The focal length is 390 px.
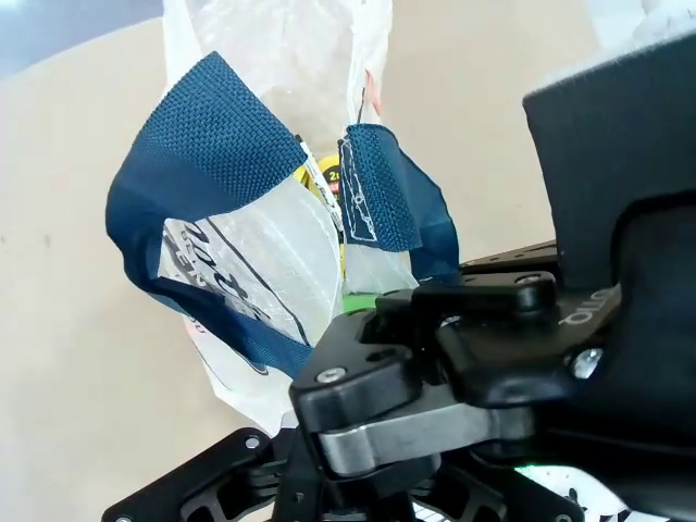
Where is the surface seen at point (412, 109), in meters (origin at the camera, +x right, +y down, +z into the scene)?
(0.072, -0.172, 0.406)

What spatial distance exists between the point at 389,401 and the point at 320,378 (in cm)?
1.4

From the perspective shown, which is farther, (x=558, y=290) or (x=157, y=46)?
(x=157, y=46)

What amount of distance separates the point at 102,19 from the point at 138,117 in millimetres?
131

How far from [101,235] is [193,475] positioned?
1.078ft

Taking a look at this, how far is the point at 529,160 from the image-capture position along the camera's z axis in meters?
0.457

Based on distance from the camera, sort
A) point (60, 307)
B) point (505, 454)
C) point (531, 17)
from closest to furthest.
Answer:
point (505, 454) < point (60, 307) < point (531, 17)

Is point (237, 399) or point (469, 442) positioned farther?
point (237, 399)

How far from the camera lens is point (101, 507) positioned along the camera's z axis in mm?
343

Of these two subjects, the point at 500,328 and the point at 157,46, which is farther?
the point at 157,46

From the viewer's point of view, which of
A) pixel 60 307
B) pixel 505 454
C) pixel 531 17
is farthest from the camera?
pixel 531 17

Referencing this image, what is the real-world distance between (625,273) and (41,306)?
443 mm

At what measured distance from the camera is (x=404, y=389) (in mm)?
70

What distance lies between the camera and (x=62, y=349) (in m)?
0.324

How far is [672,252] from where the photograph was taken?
42 mm

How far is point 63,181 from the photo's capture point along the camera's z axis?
31.2 centimetres

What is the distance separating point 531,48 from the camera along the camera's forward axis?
0.448m

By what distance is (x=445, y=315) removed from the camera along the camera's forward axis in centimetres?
9.1

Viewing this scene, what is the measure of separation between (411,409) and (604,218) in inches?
1.87

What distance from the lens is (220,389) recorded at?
0.366 m

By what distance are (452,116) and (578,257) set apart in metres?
0.406

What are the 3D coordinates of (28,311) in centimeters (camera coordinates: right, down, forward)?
(-32.8, 4.7, 31.0)

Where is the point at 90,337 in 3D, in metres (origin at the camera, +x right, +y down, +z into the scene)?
(-0.257, 0.071, 0.333)
